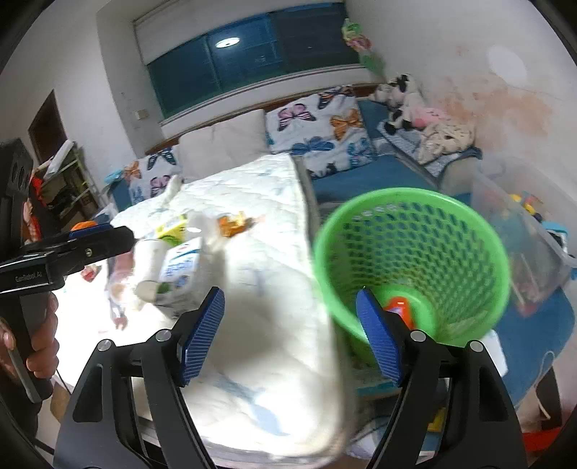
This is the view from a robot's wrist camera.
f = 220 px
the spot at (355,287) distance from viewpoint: 0.411 meters
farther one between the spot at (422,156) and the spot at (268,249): the spot at (422,156)
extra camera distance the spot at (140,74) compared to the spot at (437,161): 0.662 meters
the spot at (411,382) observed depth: 0.049 meters
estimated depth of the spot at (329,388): 0.151 meters
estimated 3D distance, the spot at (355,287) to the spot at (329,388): 0.277 meters
